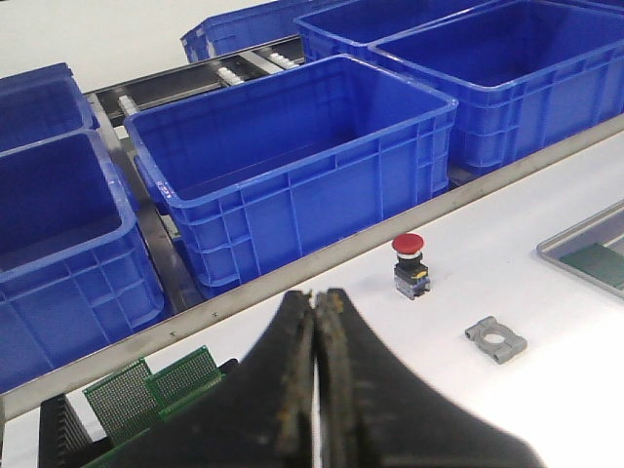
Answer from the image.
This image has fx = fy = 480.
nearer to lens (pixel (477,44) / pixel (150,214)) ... pixel (150,214)
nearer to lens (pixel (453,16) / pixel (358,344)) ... pixel (358,344)
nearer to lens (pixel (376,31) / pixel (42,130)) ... pixel (42,130)
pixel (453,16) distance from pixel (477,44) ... 8.8 cm
